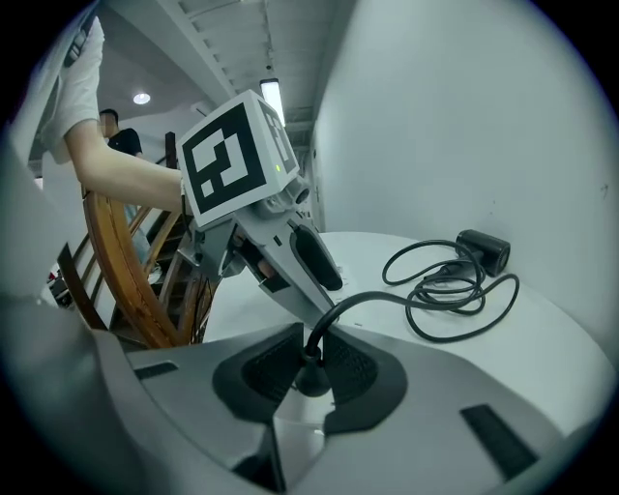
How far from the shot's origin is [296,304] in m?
0.13

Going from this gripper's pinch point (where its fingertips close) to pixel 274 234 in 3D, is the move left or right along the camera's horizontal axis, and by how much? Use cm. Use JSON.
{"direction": "left", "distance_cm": 2.5}

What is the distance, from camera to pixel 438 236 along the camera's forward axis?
0.38 metres

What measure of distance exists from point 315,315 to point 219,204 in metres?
0.12

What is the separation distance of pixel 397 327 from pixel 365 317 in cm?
4.1

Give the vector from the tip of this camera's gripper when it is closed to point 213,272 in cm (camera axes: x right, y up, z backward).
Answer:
(-9.1, 3.1, -2.1)

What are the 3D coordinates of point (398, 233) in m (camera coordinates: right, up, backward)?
(0.390, 0.074, -0.603)

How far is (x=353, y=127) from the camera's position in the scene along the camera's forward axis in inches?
32.67

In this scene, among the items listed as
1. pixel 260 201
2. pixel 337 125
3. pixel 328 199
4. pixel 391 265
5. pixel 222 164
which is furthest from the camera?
pixel 328 199

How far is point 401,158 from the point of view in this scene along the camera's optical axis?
484 mm

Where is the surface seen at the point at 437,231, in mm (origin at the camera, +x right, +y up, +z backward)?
(401, 59, -383)

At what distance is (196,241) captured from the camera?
0.11 meters

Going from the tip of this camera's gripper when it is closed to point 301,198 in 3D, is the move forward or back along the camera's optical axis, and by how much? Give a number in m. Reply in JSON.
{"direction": "forward", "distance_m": 0.034}

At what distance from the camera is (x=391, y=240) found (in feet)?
1.44

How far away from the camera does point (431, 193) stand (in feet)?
1.25

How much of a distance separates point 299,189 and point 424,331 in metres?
0.21

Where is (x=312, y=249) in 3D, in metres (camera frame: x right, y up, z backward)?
(0.000, 0.000, -0.176)

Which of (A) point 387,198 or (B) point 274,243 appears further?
(A) point 387,198

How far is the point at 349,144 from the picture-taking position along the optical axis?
969mm

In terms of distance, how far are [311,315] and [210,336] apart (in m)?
0.16

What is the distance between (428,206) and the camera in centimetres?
40.7

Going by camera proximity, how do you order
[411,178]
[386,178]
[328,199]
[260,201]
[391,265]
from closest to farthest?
[260,201] → [391,265] → [411,178] → [386,178] → [328,199]

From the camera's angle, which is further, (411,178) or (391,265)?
(411,178)

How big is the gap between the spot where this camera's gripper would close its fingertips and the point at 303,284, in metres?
0.03

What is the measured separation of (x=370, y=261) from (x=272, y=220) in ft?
0.88

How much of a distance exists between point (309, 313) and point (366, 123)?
3.332ft
